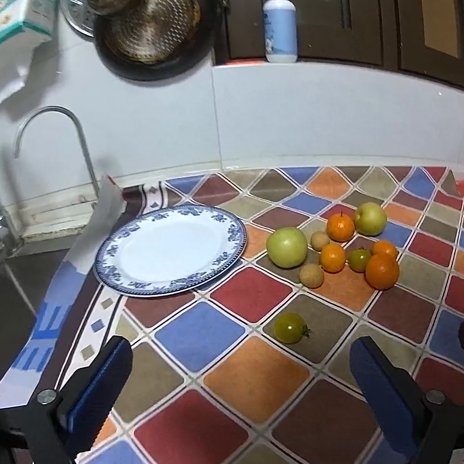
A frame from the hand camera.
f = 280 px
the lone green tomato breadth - 3.1 cm
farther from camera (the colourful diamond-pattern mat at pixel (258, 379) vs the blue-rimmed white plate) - The blue-rimmed white plate
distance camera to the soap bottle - 36.3 cm
